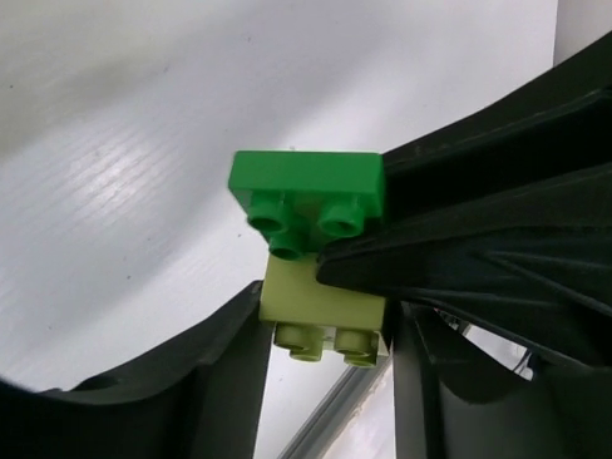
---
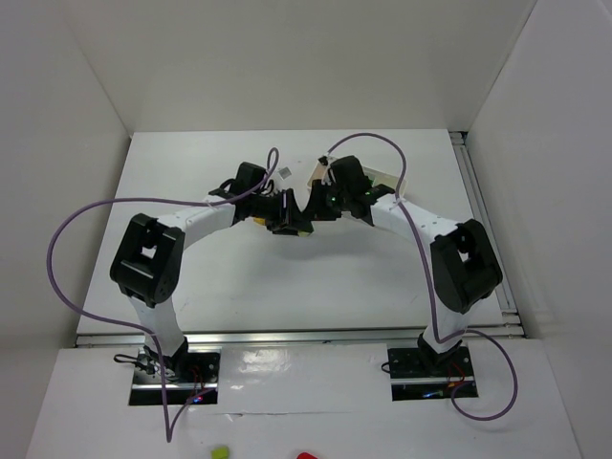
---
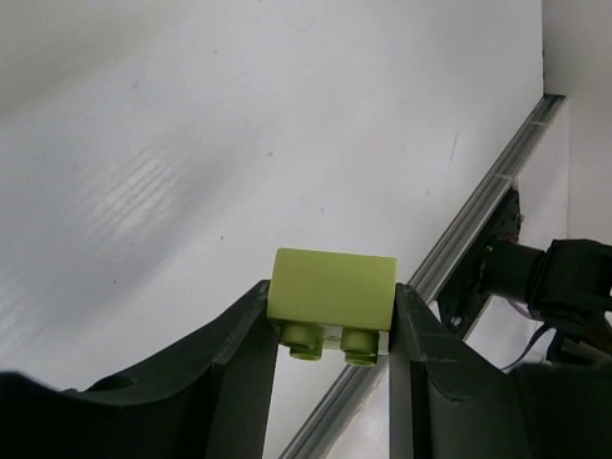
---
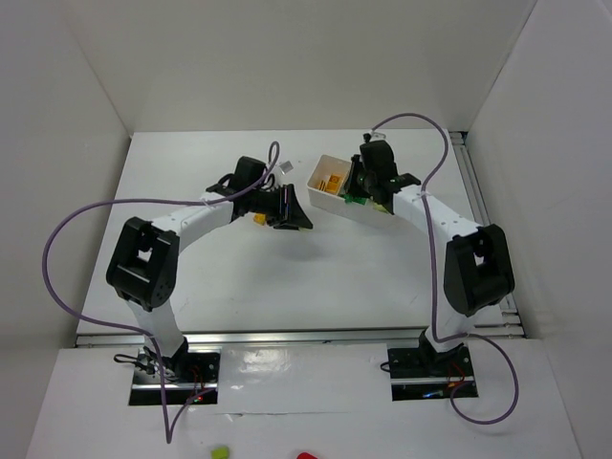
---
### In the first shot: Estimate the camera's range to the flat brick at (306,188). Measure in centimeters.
10.1 centimetres

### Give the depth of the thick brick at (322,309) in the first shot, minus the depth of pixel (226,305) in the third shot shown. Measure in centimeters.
-15.9 centimetres

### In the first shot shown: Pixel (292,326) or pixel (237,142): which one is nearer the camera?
pixel (292,326)

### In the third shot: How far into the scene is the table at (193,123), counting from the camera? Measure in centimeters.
24.4 centimetres

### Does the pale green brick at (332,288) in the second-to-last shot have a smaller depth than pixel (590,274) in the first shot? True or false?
false

